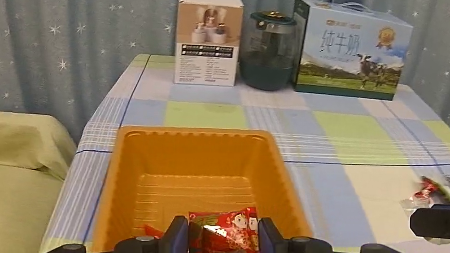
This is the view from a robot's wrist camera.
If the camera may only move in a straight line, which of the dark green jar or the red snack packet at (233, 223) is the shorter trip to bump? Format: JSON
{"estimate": "the red snack packet"}
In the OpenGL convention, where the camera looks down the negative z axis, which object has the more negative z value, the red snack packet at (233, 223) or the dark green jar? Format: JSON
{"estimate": "the dark green jar"}
